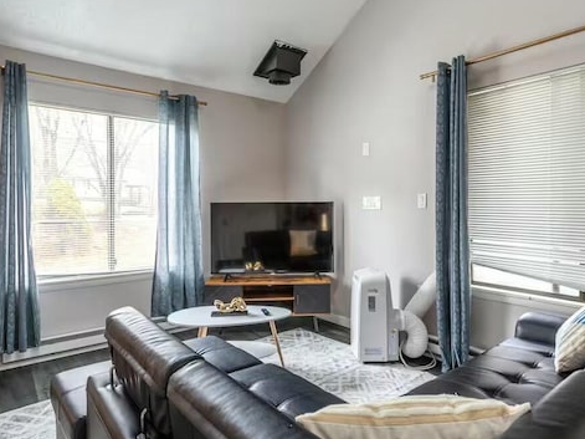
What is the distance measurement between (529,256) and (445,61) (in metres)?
1.66

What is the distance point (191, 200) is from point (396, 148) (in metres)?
2.06

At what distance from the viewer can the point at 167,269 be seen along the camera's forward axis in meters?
3.98

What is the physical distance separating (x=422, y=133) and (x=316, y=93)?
1576mm

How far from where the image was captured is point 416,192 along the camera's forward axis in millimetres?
3473

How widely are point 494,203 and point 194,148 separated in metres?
2.83

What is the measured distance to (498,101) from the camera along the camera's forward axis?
2.97 meters

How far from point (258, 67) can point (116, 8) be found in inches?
59.4

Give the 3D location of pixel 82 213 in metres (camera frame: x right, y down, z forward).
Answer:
(-1.88, -0.06, 3.69)

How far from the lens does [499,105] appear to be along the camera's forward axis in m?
2.96

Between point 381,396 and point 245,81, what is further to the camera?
point 245,81

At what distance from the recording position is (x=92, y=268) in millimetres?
3765

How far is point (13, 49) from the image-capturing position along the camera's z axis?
3289 mm

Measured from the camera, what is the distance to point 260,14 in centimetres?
371

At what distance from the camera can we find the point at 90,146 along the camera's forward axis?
146 inches

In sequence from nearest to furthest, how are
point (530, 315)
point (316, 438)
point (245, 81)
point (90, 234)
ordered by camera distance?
point (316, 438) < point (530, 315) < point (90, 234) < point (245, 81)

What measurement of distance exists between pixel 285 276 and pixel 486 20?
9.35 feet

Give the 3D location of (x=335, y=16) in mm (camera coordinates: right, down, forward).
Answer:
(434, -2011, 3974)

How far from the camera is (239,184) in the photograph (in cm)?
465

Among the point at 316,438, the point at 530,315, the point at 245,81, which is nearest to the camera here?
the point at 316,438

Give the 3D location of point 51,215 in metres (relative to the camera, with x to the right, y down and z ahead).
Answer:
(-2.06, -0.04, 3.54)

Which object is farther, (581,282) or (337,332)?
(337,332)

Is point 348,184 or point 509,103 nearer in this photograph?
point 509,103
